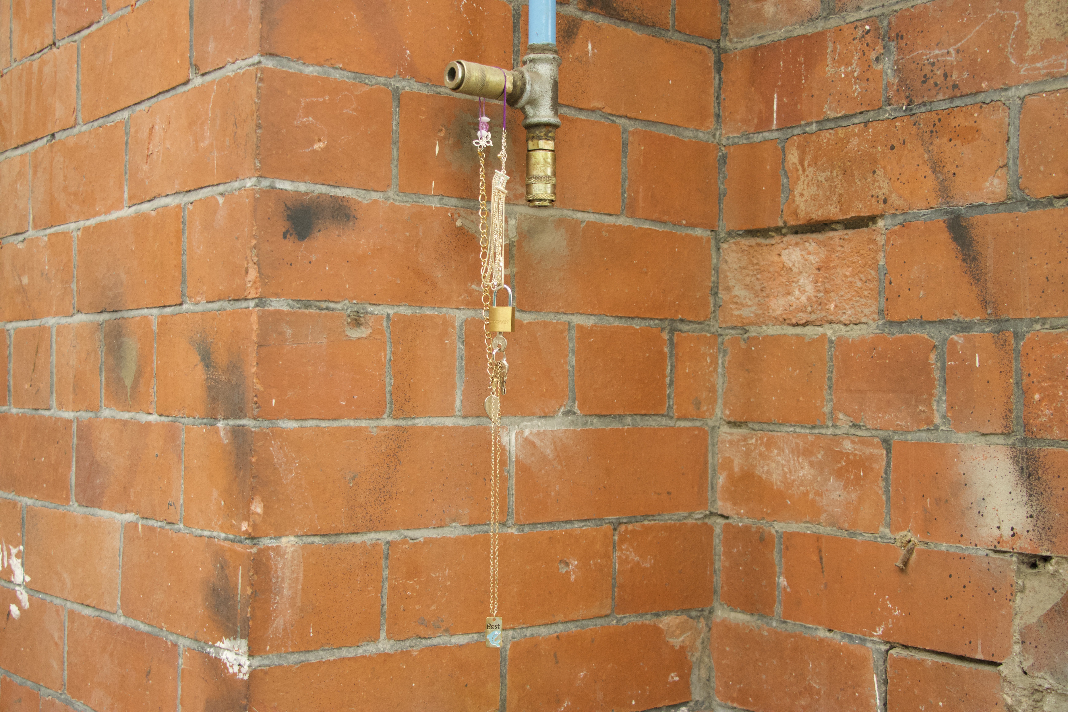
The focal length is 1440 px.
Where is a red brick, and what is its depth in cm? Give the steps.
Pixel: (367, 478)
Edges: (256, 485), (487, 474)
Size in the image = √((487 − 256)² + (485 − 474)²) = 231 px
Actual size ≈ 19.8 cm
Distance from the camera = focal length × actual size / size in the image = 1440 × 19.8 / 231 = 123.4 cm
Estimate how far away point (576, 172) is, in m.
1.373
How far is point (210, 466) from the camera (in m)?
1.235
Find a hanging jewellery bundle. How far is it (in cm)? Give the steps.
Pixel: (493, 343)
Edges: (493, 646), (502, 69)
Size in the image = √((502 − 493)² + (646 − 69)²) = 577 px
Actual size ≈ 51.1 cm
Distance from the camera = focal length × actual size / size in the image = 1440 × 51.1 / 577 = 127.5 cm
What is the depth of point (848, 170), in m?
1.371
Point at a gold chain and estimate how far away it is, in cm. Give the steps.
Pixel: (491, 373)
Edges: (478, 148), (494, 613)
Size in the image = √((494 − 478)² + (613 − 148)²) = 465 px
Actual size ≈ 41.6 cm
Distance from the camera = focal length × actual size / size in the image = 1440 × 41.6 / 465 = 128.8 cm
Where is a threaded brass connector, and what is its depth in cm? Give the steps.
Pixel: (542, 165)
Edges: (540, 206), (542, 126)
Size in the image = √((542 − 540)² + (206 − 126)²) = 80 px
Actual size ≈ 7.2 cm
Distance from the camera = focal length × actual size / size in the image = 1440 × 7.2 / 80 = 129.6 cm
